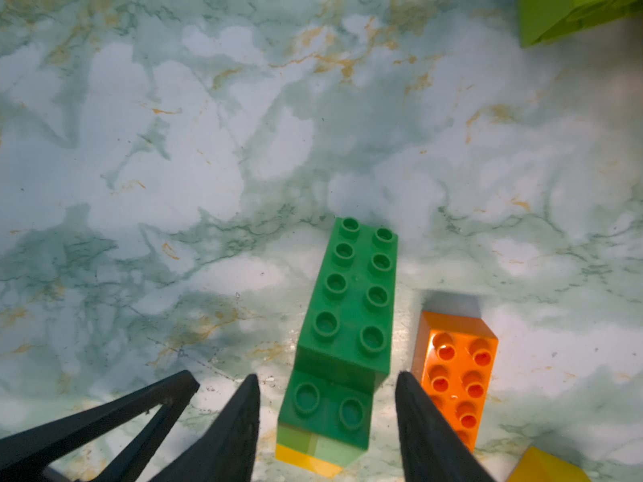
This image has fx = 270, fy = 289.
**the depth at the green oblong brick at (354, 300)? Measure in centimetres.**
10.0 centimetres

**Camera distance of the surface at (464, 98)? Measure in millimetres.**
126 millimetres

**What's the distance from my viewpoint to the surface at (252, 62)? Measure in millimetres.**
134 millimetres

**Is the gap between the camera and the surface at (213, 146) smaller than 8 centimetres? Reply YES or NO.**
NO

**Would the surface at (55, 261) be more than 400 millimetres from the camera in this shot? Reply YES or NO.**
NO

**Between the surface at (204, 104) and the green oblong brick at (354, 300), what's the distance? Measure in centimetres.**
12.2 centimetres

